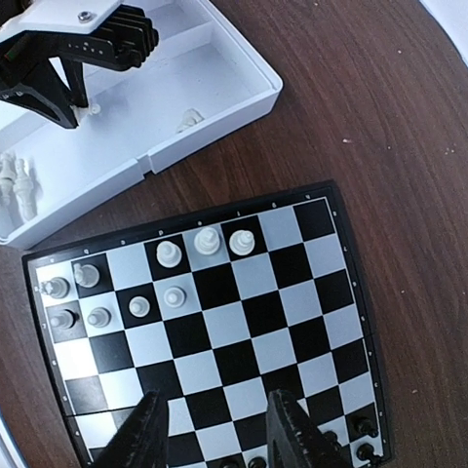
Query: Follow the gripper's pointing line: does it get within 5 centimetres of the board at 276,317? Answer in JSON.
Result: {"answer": false}
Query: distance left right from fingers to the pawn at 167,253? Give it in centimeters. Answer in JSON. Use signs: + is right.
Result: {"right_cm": -3.7}
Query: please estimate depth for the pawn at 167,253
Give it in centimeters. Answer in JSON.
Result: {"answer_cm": 25.0}
